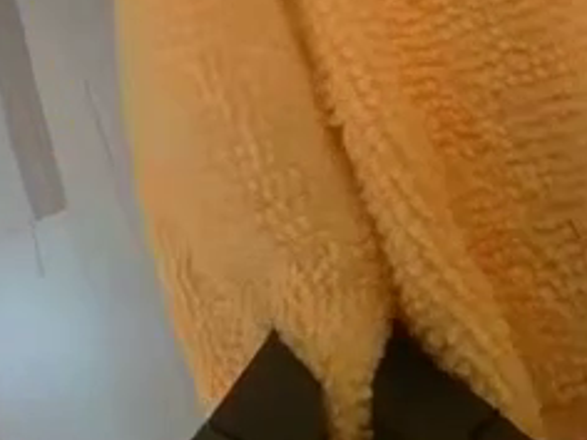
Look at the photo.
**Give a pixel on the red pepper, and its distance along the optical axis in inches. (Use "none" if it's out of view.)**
none

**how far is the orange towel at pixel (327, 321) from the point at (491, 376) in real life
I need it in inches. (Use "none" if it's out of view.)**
0.7

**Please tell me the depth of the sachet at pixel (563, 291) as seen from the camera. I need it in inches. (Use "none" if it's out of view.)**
none

